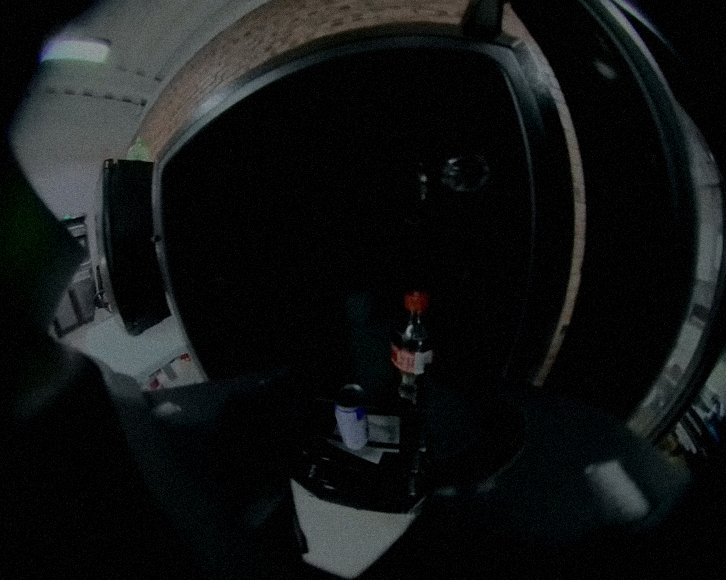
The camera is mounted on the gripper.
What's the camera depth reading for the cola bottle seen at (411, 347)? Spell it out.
Seven inches.

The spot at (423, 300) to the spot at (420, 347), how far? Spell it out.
Two inches.

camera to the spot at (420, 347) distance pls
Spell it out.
Seven inches.

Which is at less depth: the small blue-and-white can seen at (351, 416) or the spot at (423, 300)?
The spot at (423, 300).

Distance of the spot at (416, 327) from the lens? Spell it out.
Seven inches.

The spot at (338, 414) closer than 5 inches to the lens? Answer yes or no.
No.

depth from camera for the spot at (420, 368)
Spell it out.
Seven inches.

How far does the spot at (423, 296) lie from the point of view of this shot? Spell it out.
Seven inches.

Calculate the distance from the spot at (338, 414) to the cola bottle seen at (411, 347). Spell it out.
Seven inches.

